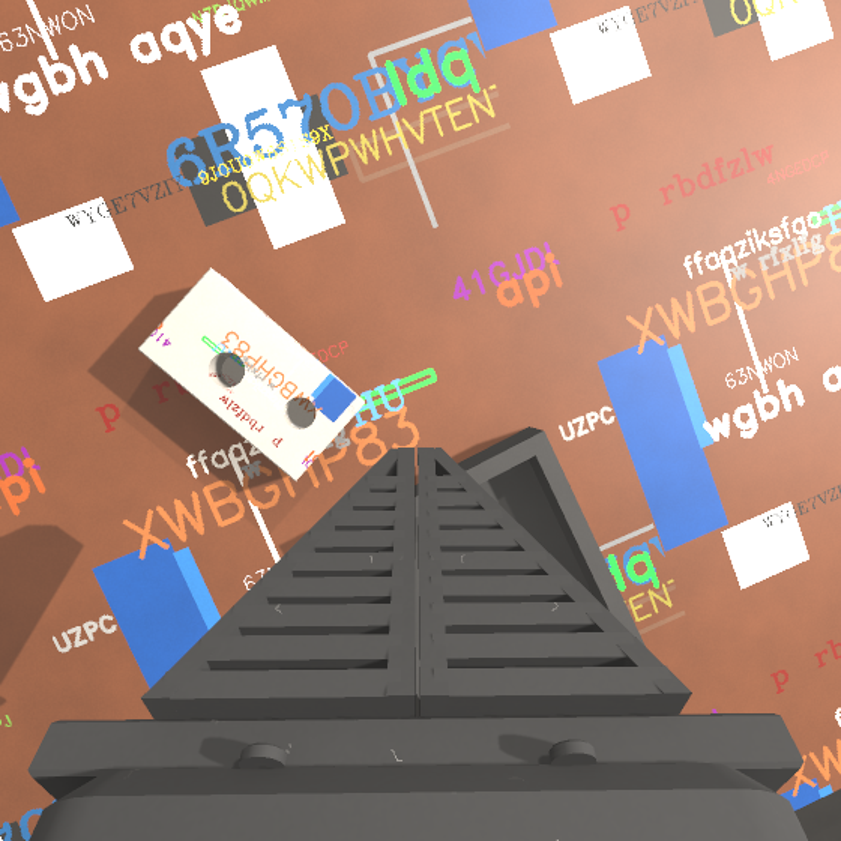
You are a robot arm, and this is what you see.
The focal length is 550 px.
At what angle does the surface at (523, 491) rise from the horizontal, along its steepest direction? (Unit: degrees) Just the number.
0
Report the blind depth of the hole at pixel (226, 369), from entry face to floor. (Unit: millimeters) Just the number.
17
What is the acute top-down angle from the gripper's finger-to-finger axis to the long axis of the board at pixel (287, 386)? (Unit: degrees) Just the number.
42
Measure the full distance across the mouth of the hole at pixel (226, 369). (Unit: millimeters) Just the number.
12
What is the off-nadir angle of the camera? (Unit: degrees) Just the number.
7
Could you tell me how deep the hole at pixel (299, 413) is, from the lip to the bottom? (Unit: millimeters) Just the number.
11
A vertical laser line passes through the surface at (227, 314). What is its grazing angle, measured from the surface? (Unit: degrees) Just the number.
90
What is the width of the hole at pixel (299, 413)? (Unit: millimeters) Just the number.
11
